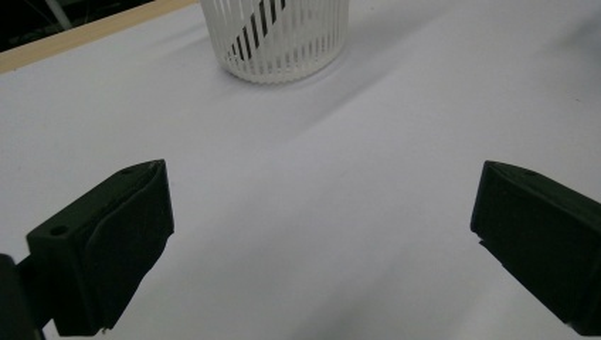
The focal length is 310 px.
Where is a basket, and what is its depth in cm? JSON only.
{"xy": [277, 38], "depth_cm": 22.7}
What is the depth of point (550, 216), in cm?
6.8
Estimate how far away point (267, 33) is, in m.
0.22
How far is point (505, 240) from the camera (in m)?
0.08
